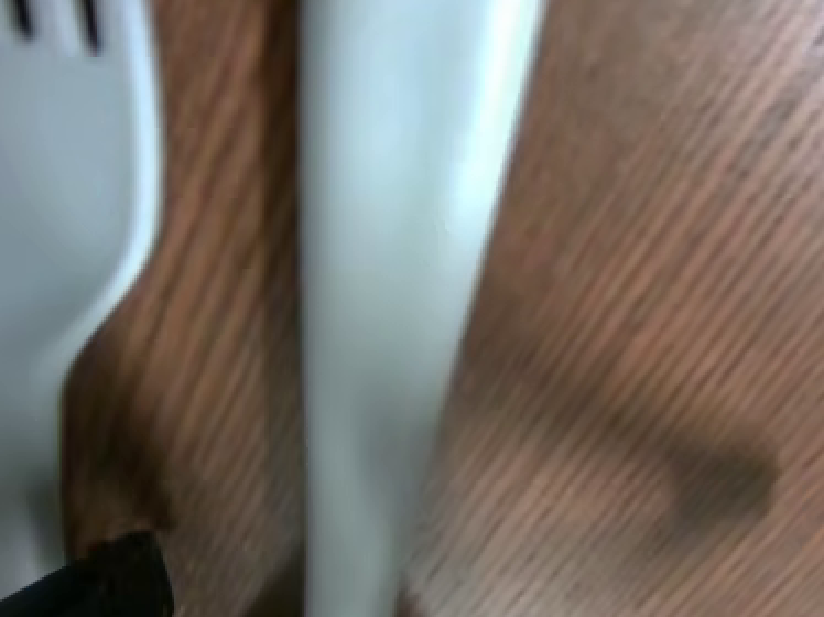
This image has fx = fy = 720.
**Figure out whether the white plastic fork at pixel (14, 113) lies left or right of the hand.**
Left.

